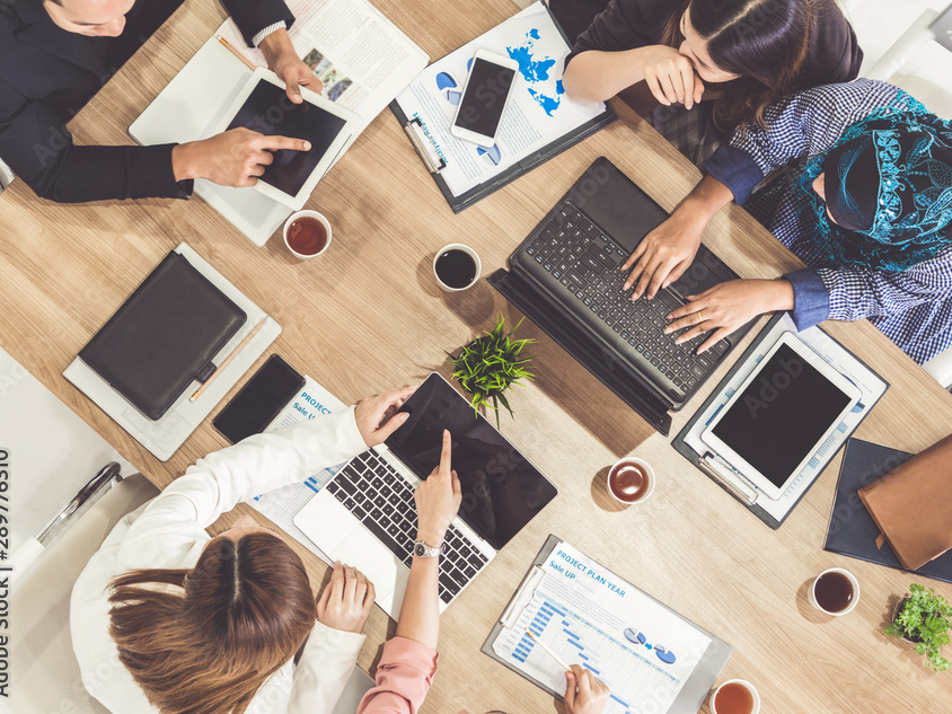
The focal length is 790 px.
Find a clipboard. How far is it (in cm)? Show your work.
Location: (508, 173)
Opposite edges: (422, 164), (616, 116)
Apparent size = sqrt((616 - 422)**2 + (164 - 116)**2) = 200 px
Actual size ~ 34.8 cm
Distance from the camera = focal length * actual size / apparent size = 790 * 34.8 / 200 = 137.5 cm
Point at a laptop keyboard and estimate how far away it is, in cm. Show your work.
Location: (613, 303)
Opposite edges: (547, 225), (703, 378)
Apparent size = sqrt((703 - 547)**2 + (378 - 225)**2) = 219 px
Actual size ~ 37.4 cm
Distance from the camera = focal length * actual size / apparent size = 790 * 37.4 / 219 = 134.9 cm
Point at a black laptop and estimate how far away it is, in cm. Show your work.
Location: (597, 298)
Opposite edges: (556, 205), (682, 406)
Apparent size = sqrt((682 - 556)**2 + (406 - 205)**2) = 237 px
Actual size ~ 40.5 cm
Distance from the camera = focal length * actual size / apparent size = 790 * 40.5 / 237 = 135.0 cm
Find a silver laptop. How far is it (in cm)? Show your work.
Location: (390, 482)
Opposite edges: (320, 549), (519, 452)
Apparent size = sqrt((519 - 320)**2 + (549 - 452)**2) = 221 px
Actual size ~ 37.5 cm
Distance from the camera = focal length * actual size / apparent size = 790 * 37.5 / 221 = 134.0 cm
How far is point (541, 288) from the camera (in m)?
1.335
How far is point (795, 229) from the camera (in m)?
1.607
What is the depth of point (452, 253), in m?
1.347
